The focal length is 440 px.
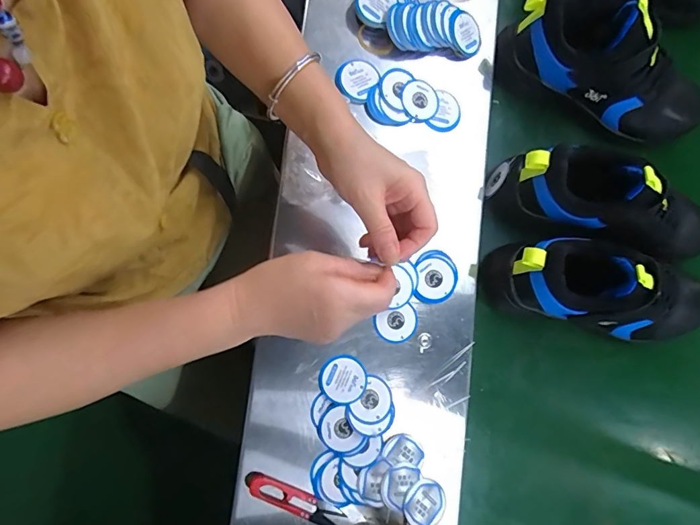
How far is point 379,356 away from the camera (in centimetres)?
47.5

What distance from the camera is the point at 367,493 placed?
45.4 cm

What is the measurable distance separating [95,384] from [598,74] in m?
0.60

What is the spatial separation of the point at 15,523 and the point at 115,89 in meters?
1.58

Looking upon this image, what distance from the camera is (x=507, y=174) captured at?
520mm

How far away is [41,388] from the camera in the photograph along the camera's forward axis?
0.30 metres

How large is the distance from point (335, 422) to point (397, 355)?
97 millimetres

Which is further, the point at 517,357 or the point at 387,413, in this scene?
the point at 517,357

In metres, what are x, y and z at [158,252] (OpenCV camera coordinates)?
(-0.191, -0.010, 0.436)

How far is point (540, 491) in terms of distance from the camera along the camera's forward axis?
1.751 ft

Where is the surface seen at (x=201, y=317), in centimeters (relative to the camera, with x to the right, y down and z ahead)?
(-10.9, 4.1, 32.1)

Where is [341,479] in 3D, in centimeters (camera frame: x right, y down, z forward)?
(-0.9, 22.3, 45.0)

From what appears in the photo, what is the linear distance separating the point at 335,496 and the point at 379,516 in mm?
55

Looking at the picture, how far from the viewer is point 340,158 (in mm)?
340

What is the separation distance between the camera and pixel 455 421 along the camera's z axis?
48.6 cm

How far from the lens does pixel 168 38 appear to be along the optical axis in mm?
274

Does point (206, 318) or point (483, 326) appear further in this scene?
point (483, 326)

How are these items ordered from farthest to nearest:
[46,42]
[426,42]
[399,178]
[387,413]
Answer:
1. [426,42]
2. [387,413]
3. [399,178]
4. [46,42]

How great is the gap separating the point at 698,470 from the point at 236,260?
656mm

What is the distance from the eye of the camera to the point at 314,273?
319 mm

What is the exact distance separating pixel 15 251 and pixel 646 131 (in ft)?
2.23

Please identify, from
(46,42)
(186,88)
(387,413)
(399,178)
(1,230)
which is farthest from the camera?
(387,413)

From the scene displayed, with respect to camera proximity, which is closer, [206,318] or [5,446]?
[206,318]
